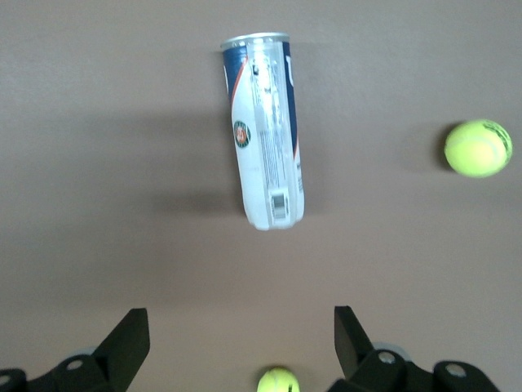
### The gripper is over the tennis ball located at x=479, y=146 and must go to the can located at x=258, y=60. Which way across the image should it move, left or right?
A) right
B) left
B

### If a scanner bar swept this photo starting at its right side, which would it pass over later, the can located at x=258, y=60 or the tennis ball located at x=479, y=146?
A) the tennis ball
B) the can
B

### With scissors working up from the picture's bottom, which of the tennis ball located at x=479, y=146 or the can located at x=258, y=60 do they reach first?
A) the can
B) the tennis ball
B

